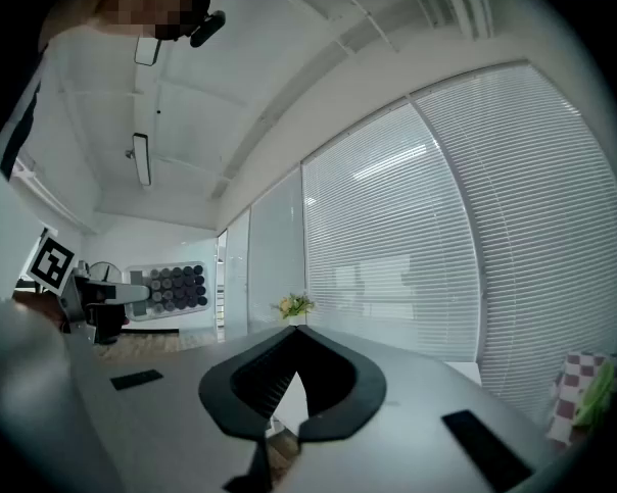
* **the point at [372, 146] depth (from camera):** 0.87m
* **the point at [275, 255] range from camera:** 1.46m
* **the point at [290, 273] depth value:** 1.28m
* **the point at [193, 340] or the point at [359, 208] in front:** the point at [359, 208]
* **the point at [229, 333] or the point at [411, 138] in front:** the point at [411, 138]
